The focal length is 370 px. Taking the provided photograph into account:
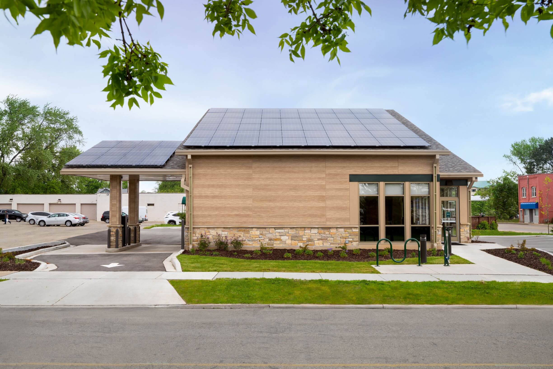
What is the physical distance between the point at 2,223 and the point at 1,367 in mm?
44460

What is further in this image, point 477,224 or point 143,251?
point 477,224

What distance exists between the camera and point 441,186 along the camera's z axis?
19078 mm

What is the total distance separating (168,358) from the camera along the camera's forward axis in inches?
209

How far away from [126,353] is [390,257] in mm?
11627

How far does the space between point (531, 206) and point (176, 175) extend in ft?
172

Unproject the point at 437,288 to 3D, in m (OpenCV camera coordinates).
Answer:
(4.18, 2.70, 9.68)

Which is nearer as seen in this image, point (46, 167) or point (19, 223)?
point (19, 223)

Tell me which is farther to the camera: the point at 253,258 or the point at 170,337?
the point at 253,258

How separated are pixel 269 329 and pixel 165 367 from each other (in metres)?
2.19

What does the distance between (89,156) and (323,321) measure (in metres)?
14.9

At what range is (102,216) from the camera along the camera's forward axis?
156ft

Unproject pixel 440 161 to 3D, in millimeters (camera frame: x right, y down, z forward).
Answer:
(8979, -1278, 20422)

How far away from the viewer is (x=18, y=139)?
172ft

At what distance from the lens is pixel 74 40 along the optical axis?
355cm

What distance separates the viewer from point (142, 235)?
26.2 m

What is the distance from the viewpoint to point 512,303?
28.0 feet

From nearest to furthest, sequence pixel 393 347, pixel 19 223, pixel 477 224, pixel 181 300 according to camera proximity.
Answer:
pixel 393 347
pixel 181 300
pixel 477 224
pixel 19 223

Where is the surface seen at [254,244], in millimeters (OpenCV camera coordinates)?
(-941, 2621, 16203)

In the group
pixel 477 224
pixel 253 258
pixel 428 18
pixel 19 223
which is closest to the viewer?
pixel 428 18

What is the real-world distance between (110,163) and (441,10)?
51.7 ft

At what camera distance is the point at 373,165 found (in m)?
16.6

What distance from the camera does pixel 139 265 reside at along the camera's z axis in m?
13.2
